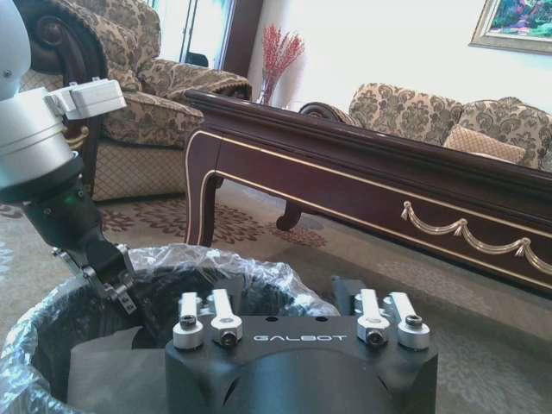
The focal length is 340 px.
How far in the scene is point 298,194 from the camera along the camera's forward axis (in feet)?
2.751

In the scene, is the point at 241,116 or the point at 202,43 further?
the point at 202,43

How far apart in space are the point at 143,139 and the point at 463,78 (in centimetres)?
233.9

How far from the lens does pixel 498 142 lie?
2.113 meters

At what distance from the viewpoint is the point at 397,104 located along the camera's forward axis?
240.3cm

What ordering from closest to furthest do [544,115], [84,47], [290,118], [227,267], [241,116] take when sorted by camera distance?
[227,267]
[290,118]
[241,116]
[84,47]
[544,115]

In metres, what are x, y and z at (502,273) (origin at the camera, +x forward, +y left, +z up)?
(0.662, -0.457, -0.128)

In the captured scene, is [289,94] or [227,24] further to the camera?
[289,94]

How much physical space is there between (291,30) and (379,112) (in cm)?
122.5

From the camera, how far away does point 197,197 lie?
98.3 cm

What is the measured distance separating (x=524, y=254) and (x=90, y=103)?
75.0 centimetres

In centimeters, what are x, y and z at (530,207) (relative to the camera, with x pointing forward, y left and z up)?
(62.2, -48.0, 0.4)

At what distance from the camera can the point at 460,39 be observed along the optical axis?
8.020 feet

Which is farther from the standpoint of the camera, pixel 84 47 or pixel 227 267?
pixel 84 47

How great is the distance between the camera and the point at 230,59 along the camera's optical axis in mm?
2982

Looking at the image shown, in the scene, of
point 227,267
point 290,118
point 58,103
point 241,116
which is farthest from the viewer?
point 241,116

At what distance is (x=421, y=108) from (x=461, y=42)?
626 mm

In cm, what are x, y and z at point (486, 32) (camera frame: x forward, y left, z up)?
(236.7, -151.7, 125.6)

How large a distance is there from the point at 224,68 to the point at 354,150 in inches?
99.73

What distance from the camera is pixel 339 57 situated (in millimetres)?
2854

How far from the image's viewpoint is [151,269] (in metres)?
0.349

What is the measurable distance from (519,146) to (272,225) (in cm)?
168.1

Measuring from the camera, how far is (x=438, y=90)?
2.544 m
